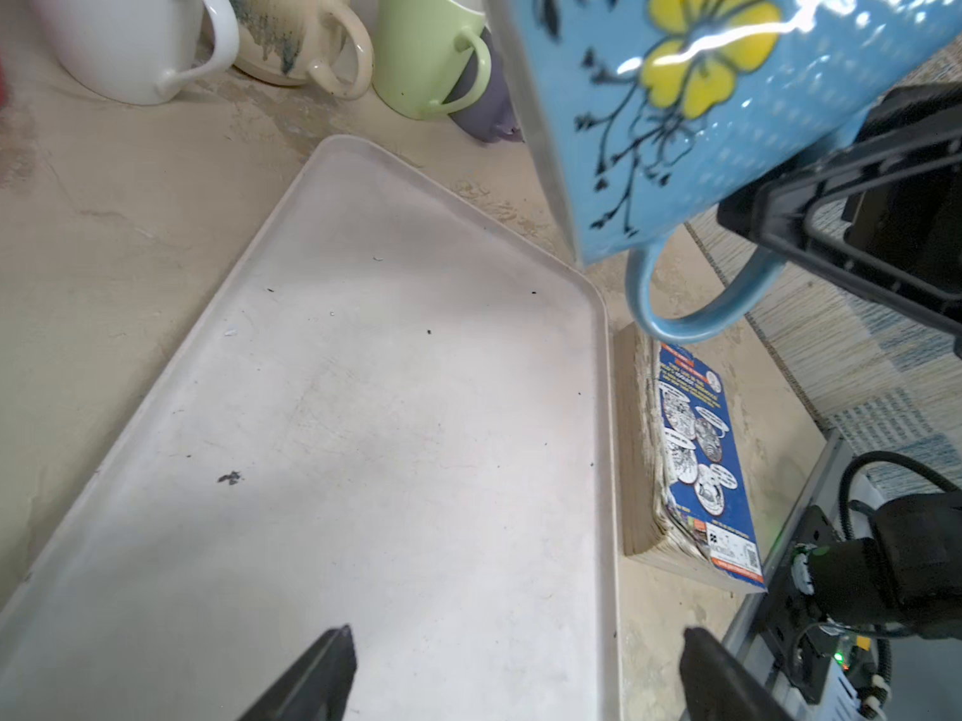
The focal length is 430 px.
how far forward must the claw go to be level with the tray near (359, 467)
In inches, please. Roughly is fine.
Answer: In the pointing direction, the distance still to close between the jaws and the tray near (359, 467) is 5 in.
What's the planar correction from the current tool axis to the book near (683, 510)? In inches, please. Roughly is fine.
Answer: Aligning the claw with the book near (683, 510) in the gripper's own frame takes 5 in to the right and 6 in down.
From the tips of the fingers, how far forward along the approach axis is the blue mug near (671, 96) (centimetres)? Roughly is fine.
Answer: The along-axis distance from the fingertips to the blue mug near (671, 96) works out to 4 cm.
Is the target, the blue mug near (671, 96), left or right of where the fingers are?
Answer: Horizontally, the blue mug near (671, 96) is offset from the gripper to the right.
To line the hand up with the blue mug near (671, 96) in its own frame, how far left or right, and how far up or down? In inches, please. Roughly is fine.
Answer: To center the blue mug near (671, 96) on the tool axis, the gripper moves 1 in to the right and 4 in up.
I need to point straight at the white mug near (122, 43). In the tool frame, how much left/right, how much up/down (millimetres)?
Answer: The sideways and vertical offset from the gripper's axis to the white mug near (122, 43) is 202 mm to the left and 129 mm up.
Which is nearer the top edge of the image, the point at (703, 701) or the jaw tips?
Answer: The jaw tips are closer to the top edge than the point at (703, 701).
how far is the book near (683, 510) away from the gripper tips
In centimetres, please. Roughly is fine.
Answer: Distance from the claw tips to the book near (683, 510) is estimated at 26 cm.
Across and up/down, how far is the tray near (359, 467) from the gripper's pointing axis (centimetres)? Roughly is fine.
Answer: To line the gripper up with the tray near (359, 467) in its own frame, it should move 8 cm to the left and 6 cm down.
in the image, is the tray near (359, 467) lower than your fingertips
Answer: No.
